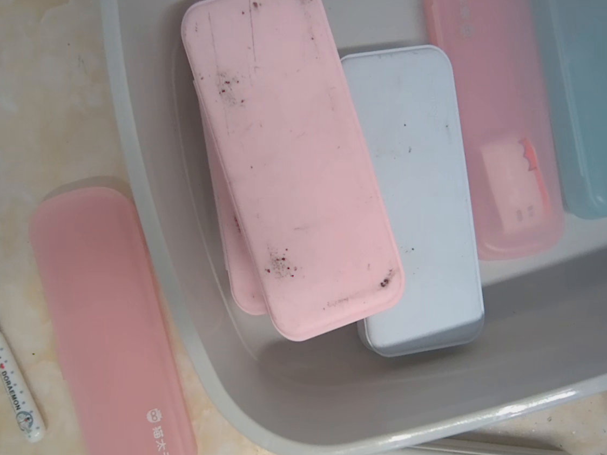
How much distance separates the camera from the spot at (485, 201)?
264 millimeters
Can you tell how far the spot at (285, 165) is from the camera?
221 millimeters
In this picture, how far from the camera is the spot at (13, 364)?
242 millimeters
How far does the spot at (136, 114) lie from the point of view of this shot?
191 millimeters
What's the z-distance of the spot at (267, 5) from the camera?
232 millimeters
